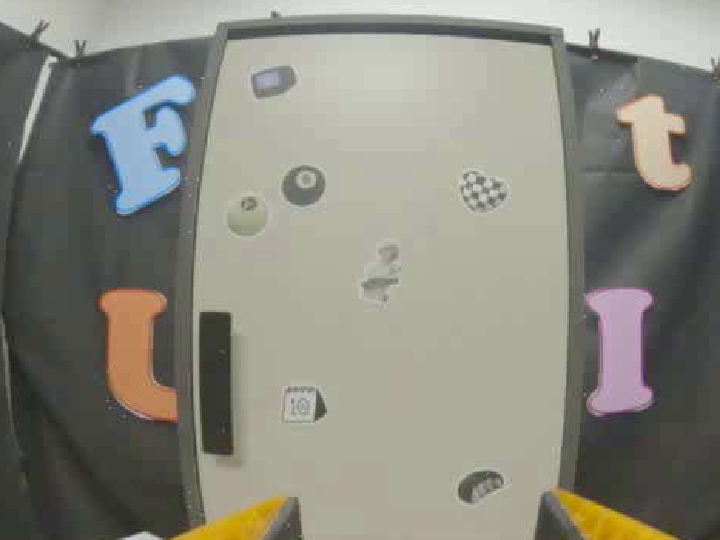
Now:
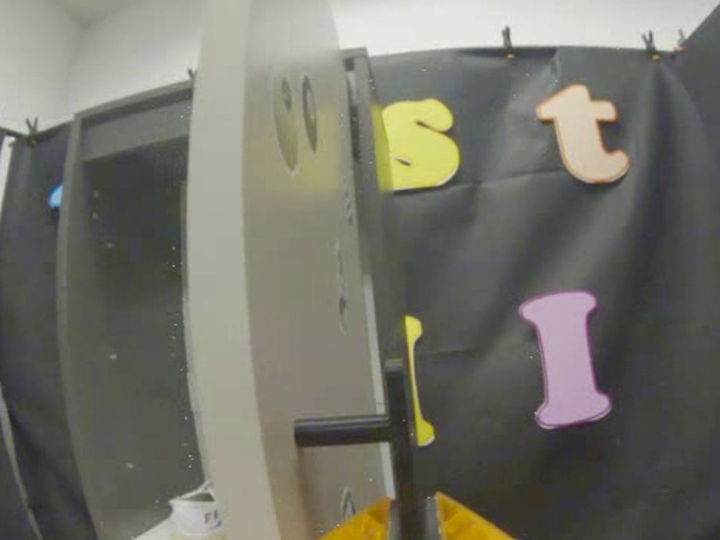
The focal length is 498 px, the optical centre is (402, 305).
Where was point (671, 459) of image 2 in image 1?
[691, 447]
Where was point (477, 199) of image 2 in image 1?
hidden
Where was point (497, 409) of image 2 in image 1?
hidden
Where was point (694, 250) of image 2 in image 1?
out of view
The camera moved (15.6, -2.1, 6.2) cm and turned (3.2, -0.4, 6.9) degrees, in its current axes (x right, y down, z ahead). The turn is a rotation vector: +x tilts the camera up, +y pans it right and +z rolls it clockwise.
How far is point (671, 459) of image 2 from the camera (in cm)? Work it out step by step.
Same point in image 1: (691, 447)
Lens distortion: too large to triangulate
Estimated depth ≈ 86.6 cm
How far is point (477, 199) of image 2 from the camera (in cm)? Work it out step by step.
Same point in image 1: hidden, so can't triangulate
Estimated depth ≈ 98.8 cm
